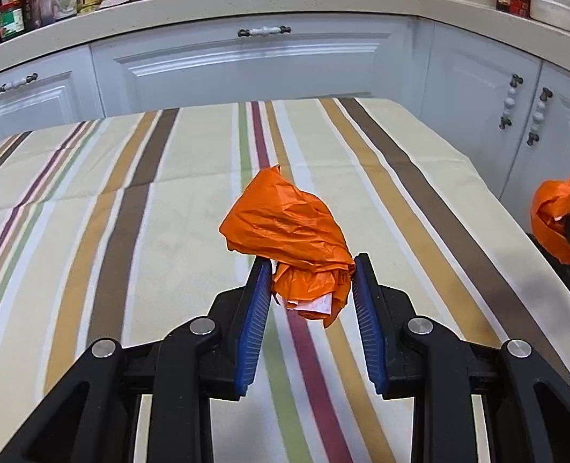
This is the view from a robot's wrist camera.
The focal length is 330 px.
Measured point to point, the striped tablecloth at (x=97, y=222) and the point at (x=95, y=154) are 6.0 in apart.
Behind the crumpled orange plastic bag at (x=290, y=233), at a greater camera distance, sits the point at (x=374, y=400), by 2.0 in.
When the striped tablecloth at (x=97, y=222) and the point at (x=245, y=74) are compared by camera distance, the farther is the point at (x=245, y=74).
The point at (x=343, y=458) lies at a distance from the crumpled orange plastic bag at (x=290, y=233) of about 4.9 in.
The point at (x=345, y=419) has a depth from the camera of 6.2 in.
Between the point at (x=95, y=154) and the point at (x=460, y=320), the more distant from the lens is the point at (x=95, y=154).
